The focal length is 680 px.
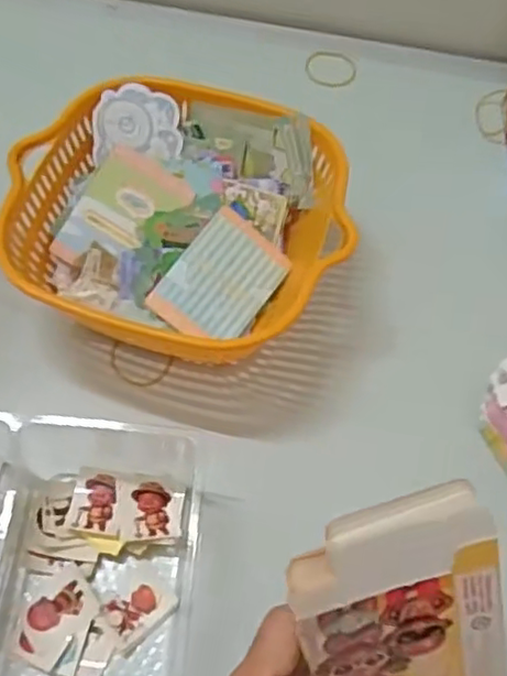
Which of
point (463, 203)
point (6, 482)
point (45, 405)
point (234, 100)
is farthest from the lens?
point (463, 203)

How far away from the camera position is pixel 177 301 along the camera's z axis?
45.0 centimetres

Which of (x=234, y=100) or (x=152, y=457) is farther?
(x=234, y=100)

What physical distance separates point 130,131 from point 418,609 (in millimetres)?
351

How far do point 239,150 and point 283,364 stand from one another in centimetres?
15.6

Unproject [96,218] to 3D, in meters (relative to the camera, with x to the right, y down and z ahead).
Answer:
(-0.105, -0.080, 0.452)

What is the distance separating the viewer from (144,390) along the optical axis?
0.448 metres

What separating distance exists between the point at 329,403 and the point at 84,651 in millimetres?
206

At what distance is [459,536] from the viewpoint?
0.269 m

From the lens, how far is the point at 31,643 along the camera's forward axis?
0.360 meters

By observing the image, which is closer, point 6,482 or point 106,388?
point 6,482

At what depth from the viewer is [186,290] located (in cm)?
45.2

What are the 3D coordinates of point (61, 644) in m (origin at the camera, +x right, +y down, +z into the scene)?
(-0.104, 0.166, 0.362)

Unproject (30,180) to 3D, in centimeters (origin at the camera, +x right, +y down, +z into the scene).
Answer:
(-14.2, -10.0, 42.9)

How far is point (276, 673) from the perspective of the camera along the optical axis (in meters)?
0.300

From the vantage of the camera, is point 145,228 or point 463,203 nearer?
point 145,228

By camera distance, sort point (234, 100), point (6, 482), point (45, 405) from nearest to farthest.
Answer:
point (6, 482)
point (45, 405)
point (234, 100)

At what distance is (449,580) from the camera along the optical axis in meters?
0.277

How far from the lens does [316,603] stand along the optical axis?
0.271 m

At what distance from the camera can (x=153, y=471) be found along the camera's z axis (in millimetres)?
411

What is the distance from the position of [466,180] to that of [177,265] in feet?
0.927

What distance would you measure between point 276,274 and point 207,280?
0.160 feet

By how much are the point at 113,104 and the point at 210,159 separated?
0.250 feet
